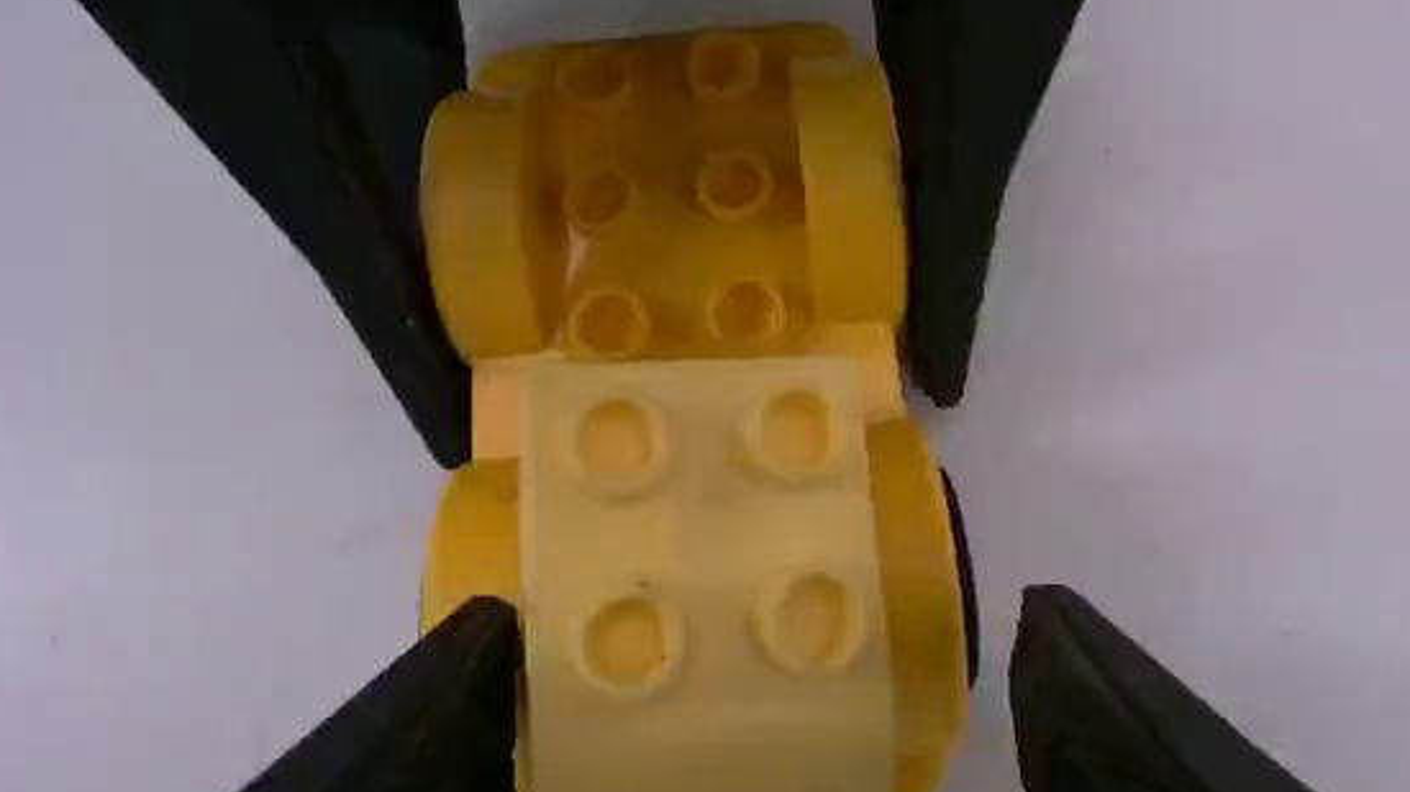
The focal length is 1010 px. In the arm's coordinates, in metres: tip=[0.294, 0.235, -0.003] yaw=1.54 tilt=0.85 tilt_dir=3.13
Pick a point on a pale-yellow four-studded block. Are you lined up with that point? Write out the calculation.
Pale-yellow four-studded block: at (701, 757)
Spot straight below the gripper: (774, 647)
Error right in the image: about -0.007 m
Error up in the image: about -0.009 m
Image right, in the arm's axes = (cos(yaw), sin(yaw)) = (cos(1.54), sin(1.54)) = (0.031, 1.000)
Image up, in the arm's axes = (-sin(yaw), cos(yaw)) = (-1.000, 0.031)
Move = error right * image right + error up * image up = -0.007 * (0.031, 1.000) + (-0.009) * (-1.000, 0.031) = (0.009, -0.007) m
New position = tip + move = (0.294, 0.235) + (0.009, -0.007) = (0.303, 0.228) m
Length of the move = sqrt(0.009^2 + (-0.007)^2) = 0.011 m
Lined up (within 0.02 m)? 0.011 < 0.02, so yes
